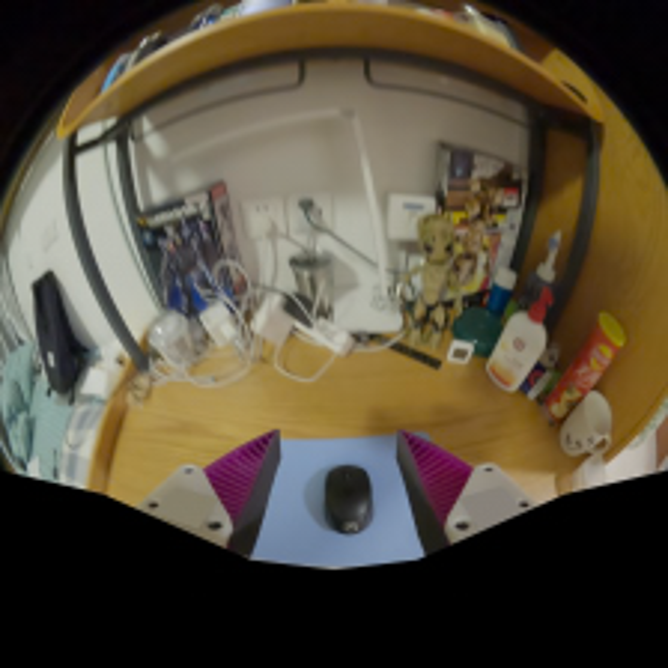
Measured in 3D, the distance from the spot at pixel (466, 302) to the spot at pixel (421, 469) is 531 millimetres.
For the spot at pixel (222, 266) versus the spot at pixel (204, 195), closer to the camera is the spot at pixel (204, 195).
Comparing the spot at pixel (421, 469) with the spot at pixel (168, 401), the object at greater depth is the spot at pixel (168, 401).
Taking depth into account, the spot at pixel (168, 401) and the spot at pixel (374, 317) are 446 millimetres apart.
